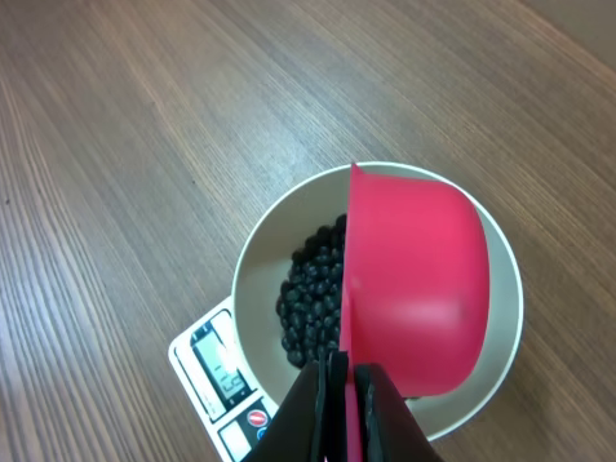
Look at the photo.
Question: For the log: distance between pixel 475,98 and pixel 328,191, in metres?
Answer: 0.206

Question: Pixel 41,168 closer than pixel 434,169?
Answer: Nope

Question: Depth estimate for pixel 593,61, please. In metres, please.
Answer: 0.376

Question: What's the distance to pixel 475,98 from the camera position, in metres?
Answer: 0.387

